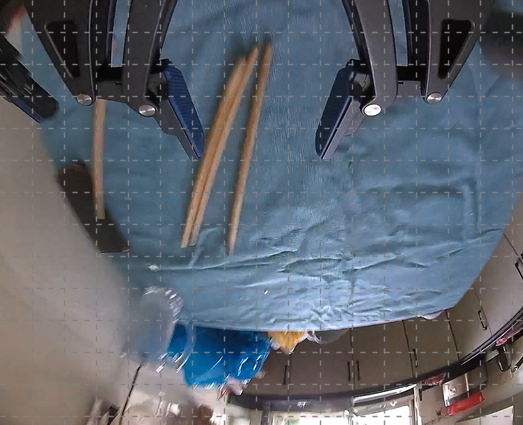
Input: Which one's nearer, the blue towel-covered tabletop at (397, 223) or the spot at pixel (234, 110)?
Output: The spot at pixel (234, 110)
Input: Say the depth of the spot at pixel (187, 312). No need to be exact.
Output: 0.43 meters
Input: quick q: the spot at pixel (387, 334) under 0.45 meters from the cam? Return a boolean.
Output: False
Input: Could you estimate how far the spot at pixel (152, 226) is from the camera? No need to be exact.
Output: 0.28 meters
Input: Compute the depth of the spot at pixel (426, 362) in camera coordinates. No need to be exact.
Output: 0.84 meters
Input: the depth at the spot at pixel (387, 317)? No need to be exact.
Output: 0.36 meters
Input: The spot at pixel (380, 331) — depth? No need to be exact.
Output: 1.12 meters
